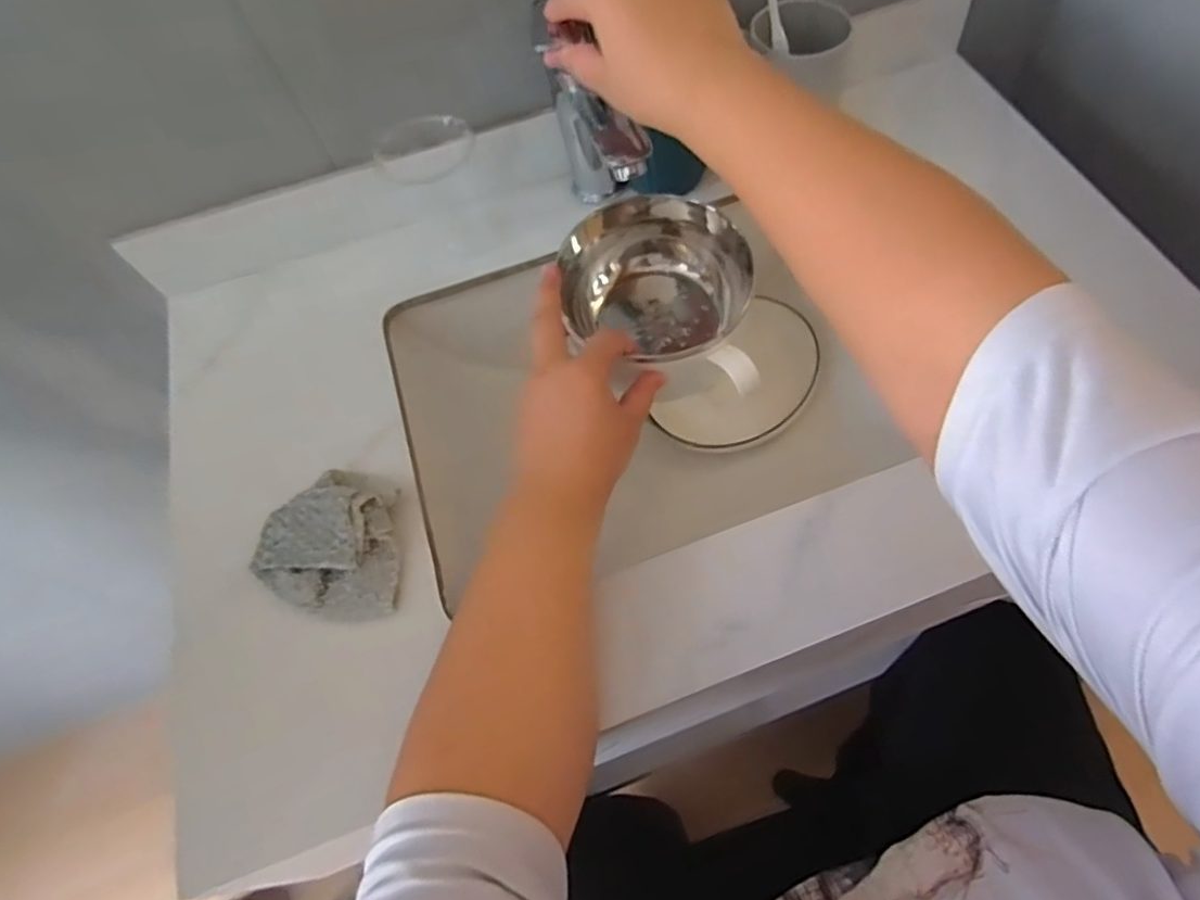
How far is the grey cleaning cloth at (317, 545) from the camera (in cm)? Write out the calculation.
Endpoints: (330, 469), (330, 621)
True size ≈ 10.3 cm
Apparent size = 621 − 469 = 152 px
Focal length ≈ 650 px
Distance = focal length × true size / apparent size = 650 × 10.3 / 152 = 44.0 cm
